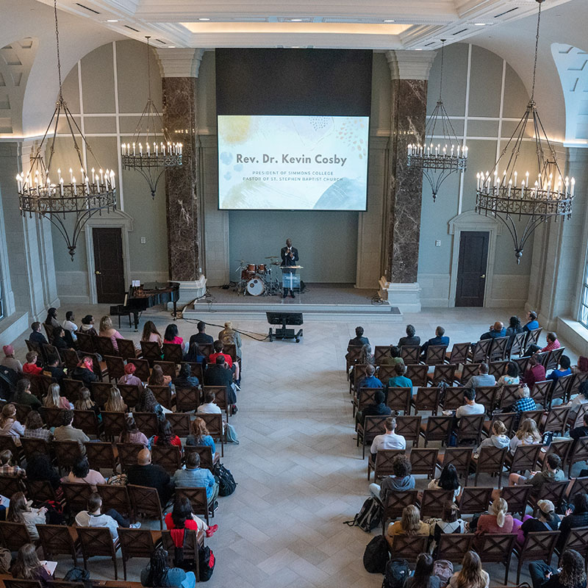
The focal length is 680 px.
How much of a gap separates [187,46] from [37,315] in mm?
7493

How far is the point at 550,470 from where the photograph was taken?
8070mm

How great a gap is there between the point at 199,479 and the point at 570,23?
9603 mm

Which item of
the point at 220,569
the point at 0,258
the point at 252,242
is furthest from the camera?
the point at 252,242

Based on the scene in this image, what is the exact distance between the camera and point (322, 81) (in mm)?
17172

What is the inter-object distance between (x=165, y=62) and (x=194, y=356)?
8.31 meters

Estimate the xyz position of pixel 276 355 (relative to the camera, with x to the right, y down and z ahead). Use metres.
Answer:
(-0.37, 1.32, 14.61)

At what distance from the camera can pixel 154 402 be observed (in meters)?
9.96

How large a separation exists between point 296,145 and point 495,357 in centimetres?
758

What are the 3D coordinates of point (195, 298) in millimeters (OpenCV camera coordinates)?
(-2580, 126, 17812)

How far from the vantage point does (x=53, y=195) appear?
9398mm

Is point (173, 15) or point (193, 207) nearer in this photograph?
point (173, 15)

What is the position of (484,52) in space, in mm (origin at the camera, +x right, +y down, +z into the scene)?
(4781, -6053, 16984)

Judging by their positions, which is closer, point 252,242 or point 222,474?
point 222,474

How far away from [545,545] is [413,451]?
2.04 meters

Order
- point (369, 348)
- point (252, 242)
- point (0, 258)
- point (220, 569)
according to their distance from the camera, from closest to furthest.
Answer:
1. point (220, 569)
2. point (369, 348)
3. point (0, 258)
4. point (252, 242)

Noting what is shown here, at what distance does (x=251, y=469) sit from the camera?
10.0m

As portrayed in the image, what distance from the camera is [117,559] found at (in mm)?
7852

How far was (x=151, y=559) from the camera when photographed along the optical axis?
6.61 metres

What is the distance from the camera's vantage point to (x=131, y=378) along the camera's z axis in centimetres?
1101

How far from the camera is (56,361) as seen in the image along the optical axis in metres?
11.6

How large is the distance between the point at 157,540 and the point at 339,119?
41.1 feet

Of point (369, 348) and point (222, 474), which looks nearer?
point (222, 474)
